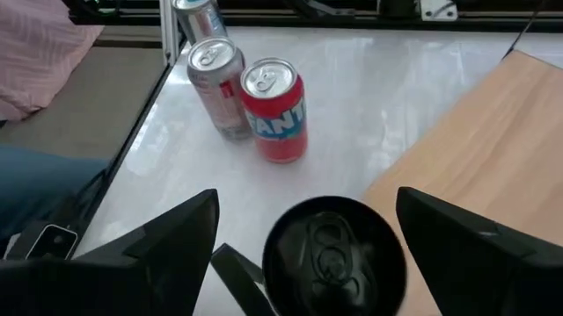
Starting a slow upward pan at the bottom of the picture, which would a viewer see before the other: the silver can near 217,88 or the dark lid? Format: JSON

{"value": "the dark lid"}

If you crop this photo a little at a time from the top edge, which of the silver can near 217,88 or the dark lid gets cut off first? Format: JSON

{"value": "the silver can"}

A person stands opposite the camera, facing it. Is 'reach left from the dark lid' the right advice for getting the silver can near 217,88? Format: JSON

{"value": "no"}

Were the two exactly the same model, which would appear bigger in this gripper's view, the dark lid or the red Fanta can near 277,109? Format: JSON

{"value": "the dark lid"}

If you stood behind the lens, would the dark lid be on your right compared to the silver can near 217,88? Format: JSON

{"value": "yes"}

